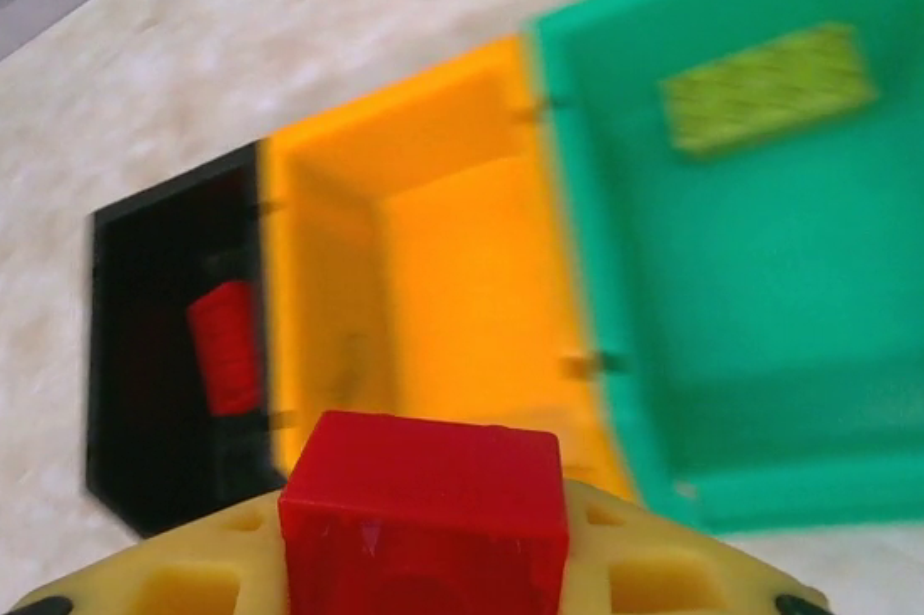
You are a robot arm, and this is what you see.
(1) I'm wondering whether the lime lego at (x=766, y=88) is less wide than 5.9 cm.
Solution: yes
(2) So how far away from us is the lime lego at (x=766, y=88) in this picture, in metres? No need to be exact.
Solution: 0.24 m
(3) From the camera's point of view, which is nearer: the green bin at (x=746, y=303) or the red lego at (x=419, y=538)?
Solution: the red lego
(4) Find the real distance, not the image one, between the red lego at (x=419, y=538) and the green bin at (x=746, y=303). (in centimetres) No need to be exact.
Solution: 23 cm
